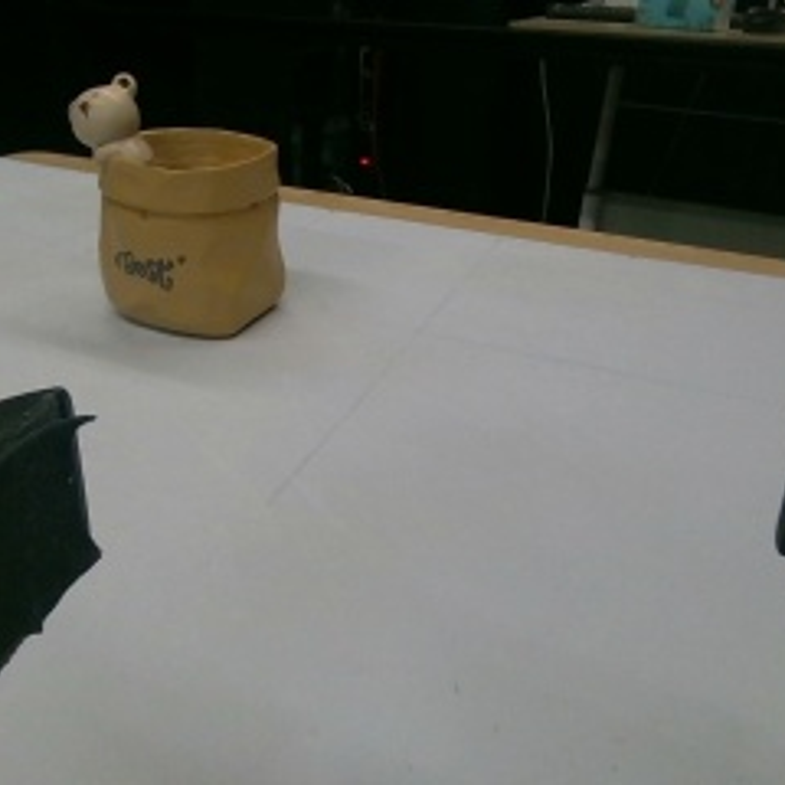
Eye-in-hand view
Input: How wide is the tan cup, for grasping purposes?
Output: Roughly 7.6 cm.
